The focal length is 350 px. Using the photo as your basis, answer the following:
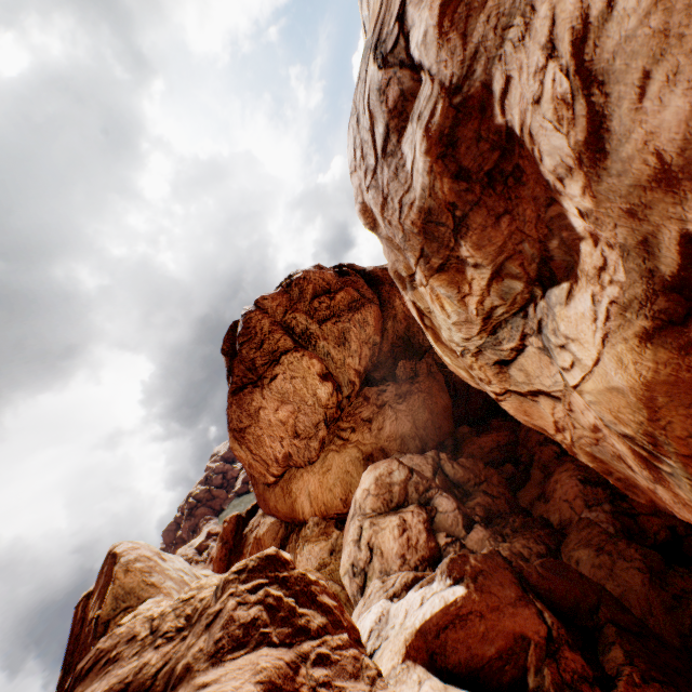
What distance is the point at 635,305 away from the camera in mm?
6539

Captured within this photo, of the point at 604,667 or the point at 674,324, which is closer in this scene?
the point at 674,324

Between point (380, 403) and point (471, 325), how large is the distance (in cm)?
2466

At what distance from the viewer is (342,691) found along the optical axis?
39.1 ft

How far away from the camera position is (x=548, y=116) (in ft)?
20.0

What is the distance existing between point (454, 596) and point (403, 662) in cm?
287

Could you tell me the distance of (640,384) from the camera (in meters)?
6.64

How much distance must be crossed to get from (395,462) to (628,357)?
22.8m

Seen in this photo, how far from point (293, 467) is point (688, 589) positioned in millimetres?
28150

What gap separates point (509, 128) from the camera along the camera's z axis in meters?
7.21

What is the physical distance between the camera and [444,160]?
8961 mm

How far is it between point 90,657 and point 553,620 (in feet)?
63.3

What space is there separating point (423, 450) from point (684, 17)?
118 feet

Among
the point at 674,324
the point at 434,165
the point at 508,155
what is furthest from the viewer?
the point at 434,165

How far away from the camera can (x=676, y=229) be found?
532 cm

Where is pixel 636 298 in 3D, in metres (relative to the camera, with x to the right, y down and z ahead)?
(5.46, -0.88, 6.50)

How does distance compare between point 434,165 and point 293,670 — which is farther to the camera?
point 293,670

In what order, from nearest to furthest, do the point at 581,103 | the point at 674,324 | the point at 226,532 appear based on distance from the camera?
the point at 581,103 → the point at 674,324 → the point at 226,532

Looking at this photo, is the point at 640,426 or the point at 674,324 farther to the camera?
the point at 640,426

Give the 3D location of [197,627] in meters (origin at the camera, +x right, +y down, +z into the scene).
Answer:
(-6.21, 11.77, 14.46)

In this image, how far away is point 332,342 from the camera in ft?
105

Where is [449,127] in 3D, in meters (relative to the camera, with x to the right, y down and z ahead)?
(2.55, -5.40, 8.54)

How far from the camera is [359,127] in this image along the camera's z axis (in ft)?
44.1
